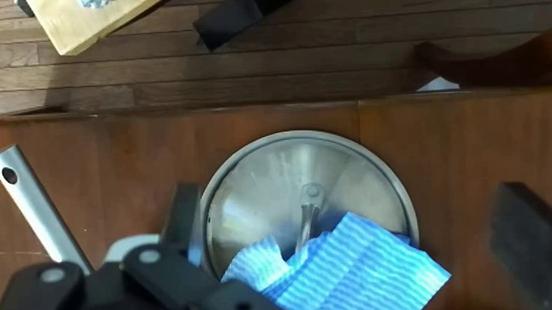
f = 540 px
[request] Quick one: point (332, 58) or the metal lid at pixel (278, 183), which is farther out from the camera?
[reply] point (332, 58)
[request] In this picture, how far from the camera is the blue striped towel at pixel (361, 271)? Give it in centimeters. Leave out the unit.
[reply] 44.7
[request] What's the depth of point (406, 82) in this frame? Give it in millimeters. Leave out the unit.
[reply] 1265
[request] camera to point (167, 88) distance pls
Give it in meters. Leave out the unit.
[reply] 1.340
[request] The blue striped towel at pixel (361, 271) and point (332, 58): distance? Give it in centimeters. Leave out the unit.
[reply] 89.0
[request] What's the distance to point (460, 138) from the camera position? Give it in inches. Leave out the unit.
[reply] 17.9
